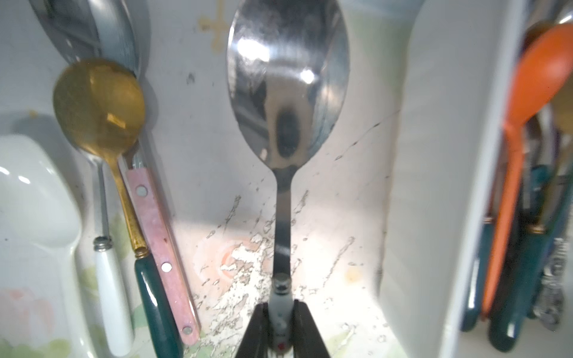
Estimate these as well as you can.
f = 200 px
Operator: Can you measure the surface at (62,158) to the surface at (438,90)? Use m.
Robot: They're about 0.199 metres apart.
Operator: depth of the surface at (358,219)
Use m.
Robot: Maybe 0.142 metres.
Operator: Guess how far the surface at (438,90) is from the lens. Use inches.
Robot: Approximately 3.4 inches.
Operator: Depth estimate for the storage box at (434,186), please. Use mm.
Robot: The depth is 88 millimetres.
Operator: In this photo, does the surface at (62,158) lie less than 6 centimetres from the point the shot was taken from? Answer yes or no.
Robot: no
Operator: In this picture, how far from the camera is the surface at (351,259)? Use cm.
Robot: 14.8 centimetres from the camera.
